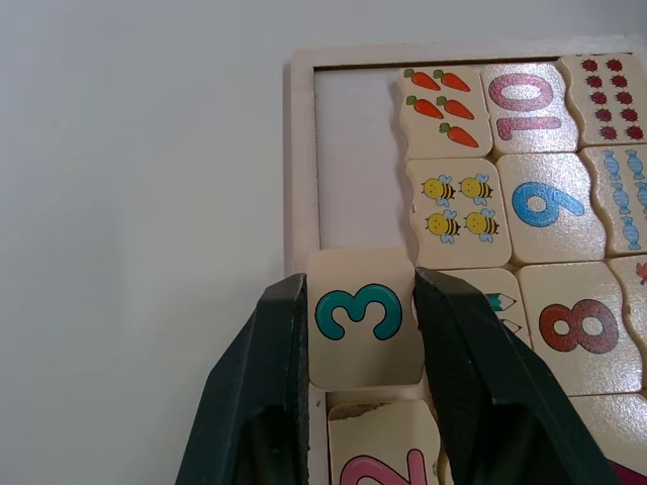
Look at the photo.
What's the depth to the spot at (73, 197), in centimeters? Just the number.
12.9
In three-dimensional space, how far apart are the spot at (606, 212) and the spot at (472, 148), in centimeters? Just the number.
4.4
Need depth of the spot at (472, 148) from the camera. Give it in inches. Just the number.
5.0
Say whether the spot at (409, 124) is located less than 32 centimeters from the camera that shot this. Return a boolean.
True
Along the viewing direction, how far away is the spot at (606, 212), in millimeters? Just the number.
118
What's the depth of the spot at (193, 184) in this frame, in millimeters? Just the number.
129
